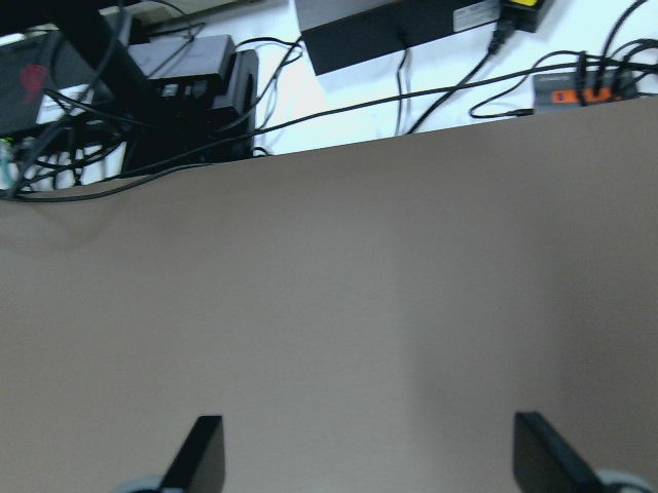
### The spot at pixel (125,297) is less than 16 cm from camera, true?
nope

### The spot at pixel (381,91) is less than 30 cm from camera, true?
nope

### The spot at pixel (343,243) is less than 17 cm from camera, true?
nope

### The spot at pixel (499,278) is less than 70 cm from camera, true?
yep

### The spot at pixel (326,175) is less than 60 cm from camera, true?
yep

